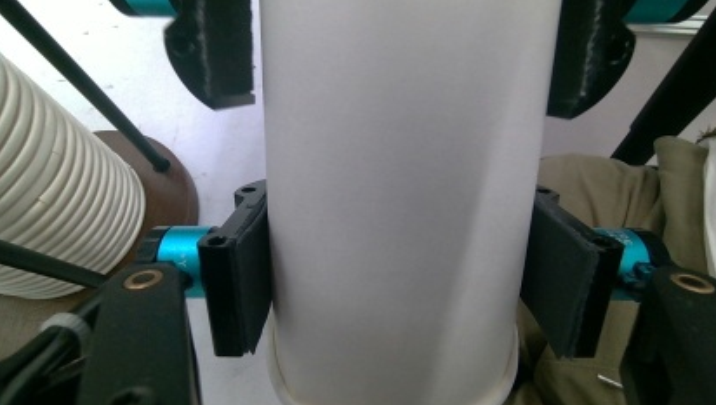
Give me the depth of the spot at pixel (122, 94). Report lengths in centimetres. 23.3 centimetres.
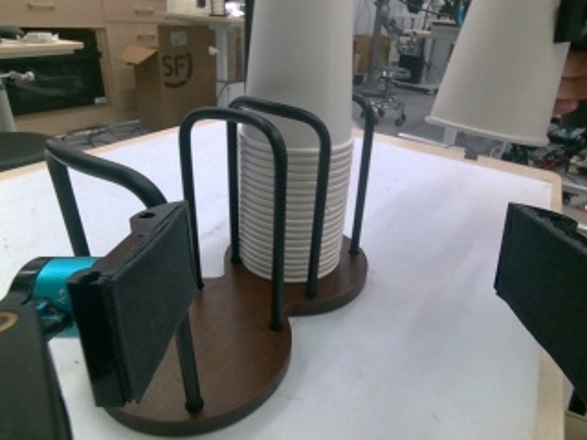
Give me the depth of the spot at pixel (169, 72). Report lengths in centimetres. 264.4 centimetres.
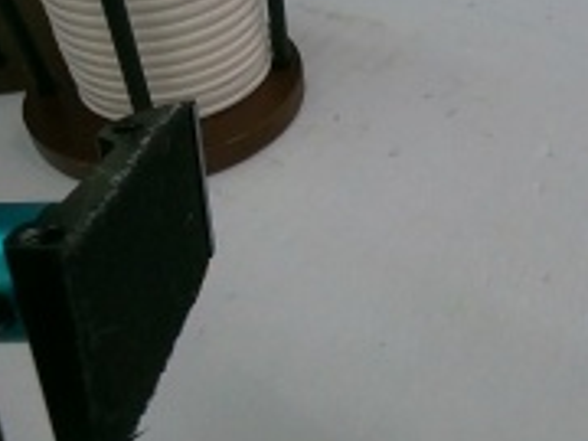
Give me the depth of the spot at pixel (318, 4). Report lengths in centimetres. 34.3 centimetres.
